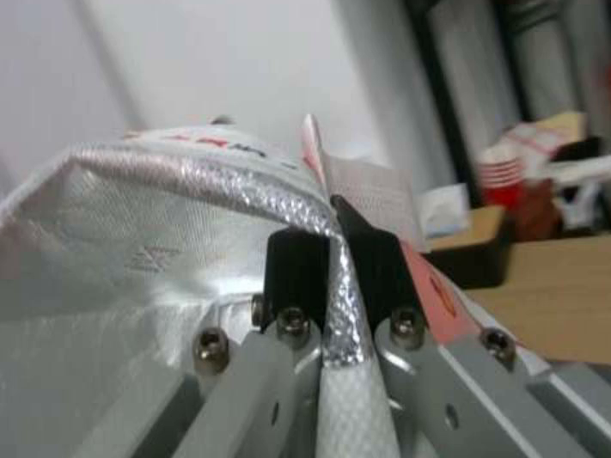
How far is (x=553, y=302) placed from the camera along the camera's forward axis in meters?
0.69

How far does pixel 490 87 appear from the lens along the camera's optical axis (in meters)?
1.35

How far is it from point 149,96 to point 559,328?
3.549 feet

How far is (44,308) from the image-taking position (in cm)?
18.4

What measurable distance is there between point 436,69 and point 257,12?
0.43 meters

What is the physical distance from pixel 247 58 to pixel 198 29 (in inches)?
5.79

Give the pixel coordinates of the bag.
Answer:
(134, 238)

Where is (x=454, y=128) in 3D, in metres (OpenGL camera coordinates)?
(0.360, 0.184, -1.016)

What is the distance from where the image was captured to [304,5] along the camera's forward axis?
2.789 ft

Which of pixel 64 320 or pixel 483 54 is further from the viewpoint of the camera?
pixel 483 54

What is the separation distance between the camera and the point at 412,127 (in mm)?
1016

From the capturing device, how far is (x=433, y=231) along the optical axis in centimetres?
81.9

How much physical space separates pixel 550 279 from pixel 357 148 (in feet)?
1.34

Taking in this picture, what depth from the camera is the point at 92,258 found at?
16.9cm

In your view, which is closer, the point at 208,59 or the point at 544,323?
the point at 544,323

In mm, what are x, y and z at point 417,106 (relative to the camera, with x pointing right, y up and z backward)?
(277, 228, -1037)

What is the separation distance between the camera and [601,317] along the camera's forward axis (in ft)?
2.03
